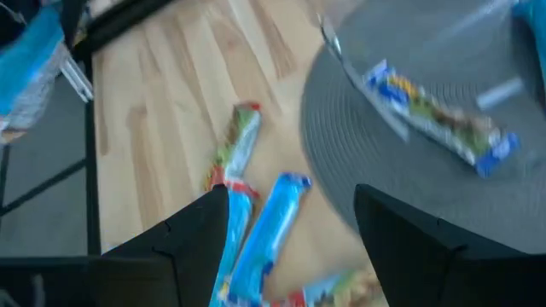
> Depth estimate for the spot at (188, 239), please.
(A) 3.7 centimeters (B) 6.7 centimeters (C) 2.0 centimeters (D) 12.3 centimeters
B
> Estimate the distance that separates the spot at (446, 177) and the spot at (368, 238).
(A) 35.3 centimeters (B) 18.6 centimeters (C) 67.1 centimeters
B
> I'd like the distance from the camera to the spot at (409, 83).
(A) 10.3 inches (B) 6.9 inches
A
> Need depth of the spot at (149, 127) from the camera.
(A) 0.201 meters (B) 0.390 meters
B
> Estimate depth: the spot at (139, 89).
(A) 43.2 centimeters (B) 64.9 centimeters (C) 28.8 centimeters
A
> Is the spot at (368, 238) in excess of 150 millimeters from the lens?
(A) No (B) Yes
A
